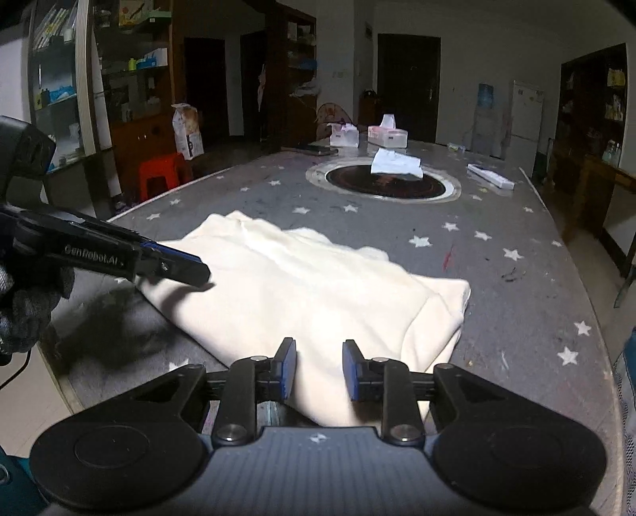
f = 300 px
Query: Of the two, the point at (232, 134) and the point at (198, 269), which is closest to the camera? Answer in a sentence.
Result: The point at (232, 134) and the point at (198, 269) differ in depth, and the closer of them is the point at (198, 269).
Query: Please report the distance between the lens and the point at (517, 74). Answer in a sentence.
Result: From the lens, the point at (517, 74) is about 2.94 m away.
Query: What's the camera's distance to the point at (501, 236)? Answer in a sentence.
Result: The camera is separated from the point at (501, 236) by 0.35 m.
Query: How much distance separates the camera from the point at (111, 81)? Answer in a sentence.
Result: From where the picture was taken, the point at (111, 81) is about 1.44 m away.
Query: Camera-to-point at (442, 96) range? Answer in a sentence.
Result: In camera coordinates, the point at (442, 96) has a depth of 3.80 m.
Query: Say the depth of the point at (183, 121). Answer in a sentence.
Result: The distance from the camera to the point at (183, 121) is 1.88 m.
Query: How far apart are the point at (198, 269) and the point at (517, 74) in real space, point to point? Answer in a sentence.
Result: distance from the point at (198, 269) to the point at (517, 74) is roughly 5.16 m
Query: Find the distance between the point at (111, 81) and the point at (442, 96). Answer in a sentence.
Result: The distance of the point at (111, 81) from the point at (442, 96) is about 4.48 m.
